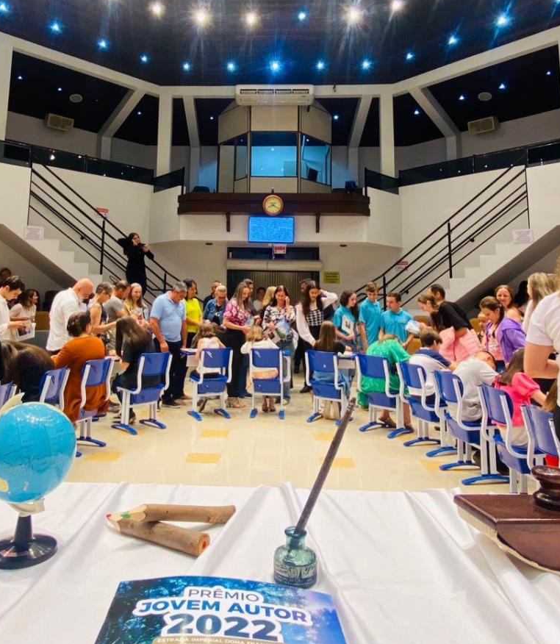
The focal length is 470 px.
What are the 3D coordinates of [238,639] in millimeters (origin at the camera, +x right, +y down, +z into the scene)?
(-56, 400, 601)

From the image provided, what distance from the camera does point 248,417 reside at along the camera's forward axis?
546cm

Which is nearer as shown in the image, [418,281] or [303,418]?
[303,418]

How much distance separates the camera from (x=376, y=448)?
14.6 ft

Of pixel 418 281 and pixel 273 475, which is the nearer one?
pixel 273 475

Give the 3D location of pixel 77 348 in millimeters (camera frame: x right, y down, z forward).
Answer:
(-1827, 234, 4075)

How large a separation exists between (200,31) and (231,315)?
6.99 m

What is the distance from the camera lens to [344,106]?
12609 millimetres

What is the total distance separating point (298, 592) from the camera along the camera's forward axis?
725 mm

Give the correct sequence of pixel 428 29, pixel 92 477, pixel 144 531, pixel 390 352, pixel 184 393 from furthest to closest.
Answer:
pixel 428 29 → pixel 184 393 → pixel 390 352 → pixel 92 477 → pixel 144 531

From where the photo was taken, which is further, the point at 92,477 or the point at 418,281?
the point at 418,281

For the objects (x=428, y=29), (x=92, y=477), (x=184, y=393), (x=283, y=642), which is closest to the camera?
(x=283, y=642)

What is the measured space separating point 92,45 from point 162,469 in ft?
32.9

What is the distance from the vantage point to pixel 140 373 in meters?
4.53

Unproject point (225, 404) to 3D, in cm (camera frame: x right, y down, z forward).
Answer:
(-71, 101, 578)

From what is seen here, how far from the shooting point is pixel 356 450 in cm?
432

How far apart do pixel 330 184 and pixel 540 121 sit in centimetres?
566

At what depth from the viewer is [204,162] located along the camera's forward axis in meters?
13.9

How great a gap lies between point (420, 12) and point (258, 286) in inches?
277

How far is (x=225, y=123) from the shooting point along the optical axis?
1259cm

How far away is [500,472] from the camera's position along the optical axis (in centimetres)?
389

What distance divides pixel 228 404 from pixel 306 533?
533 cm

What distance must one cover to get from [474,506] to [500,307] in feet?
17.2
